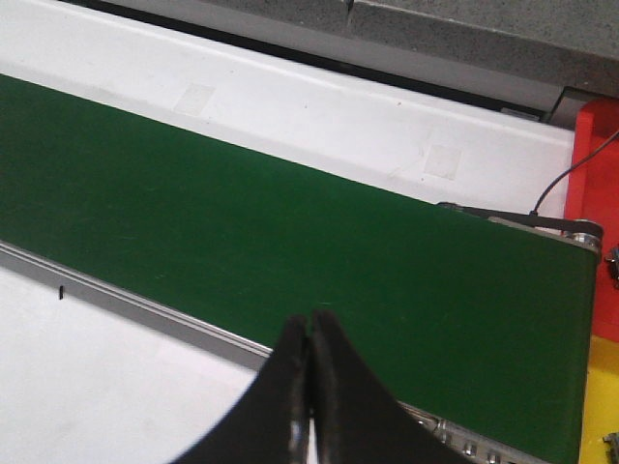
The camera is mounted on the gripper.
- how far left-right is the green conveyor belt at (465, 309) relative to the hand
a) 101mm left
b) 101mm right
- b
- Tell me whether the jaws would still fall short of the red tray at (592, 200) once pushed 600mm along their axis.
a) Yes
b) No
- b
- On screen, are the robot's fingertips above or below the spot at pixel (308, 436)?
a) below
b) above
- b
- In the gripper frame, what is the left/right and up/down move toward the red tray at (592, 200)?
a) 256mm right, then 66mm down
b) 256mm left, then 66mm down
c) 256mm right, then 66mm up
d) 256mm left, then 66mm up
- a
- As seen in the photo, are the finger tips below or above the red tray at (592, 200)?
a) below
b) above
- a
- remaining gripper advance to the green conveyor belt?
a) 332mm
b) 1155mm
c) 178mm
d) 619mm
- c
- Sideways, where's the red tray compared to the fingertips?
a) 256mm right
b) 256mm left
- a
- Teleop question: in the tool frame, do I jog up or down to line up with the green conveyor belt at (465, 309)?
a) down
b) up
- a
